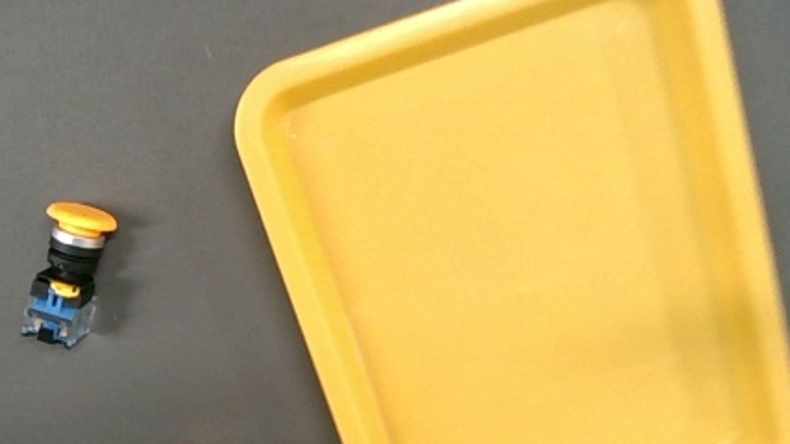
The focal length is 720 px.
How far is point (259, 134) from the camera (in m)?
0.38
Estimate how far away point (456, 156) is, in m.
0.41
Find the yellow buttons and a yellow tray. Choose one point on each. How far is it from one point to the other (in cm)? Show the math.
Yellow buttons: at (67, 276), depth ≈ 40.7 cm
Yellow tray: at (518, 254), depth ≈ 42.9 cm
Difference in the image plane ≈ 26.3 cm
Depth difference = 42.9 − 40.7 = 2.2 cm
Distance = √(difference in the image plane² + depth difference²) = √(26.3² + 2.2²) = 26.4 cm
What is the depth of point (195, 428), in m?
0.46
